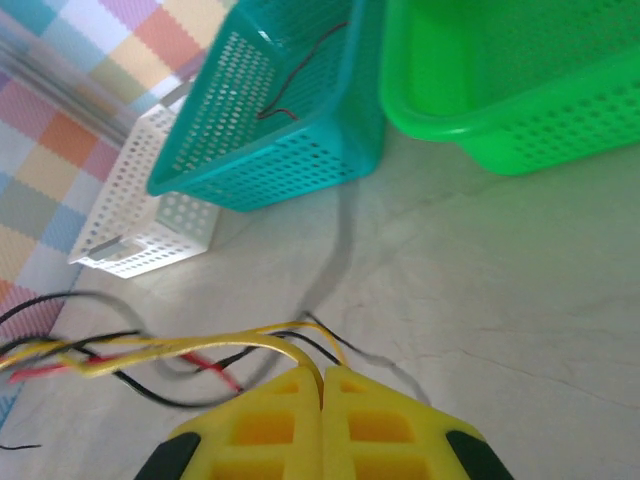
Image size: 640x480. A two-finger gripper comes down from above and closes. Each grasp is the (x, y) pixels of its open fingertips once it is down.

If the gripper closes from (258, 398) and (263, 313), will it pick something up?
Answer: Yes

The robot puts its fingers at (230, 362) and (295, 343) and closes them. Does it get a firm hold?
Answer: No

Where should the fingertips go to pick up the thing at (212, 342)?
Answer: [[230, 386], [243, 328]]

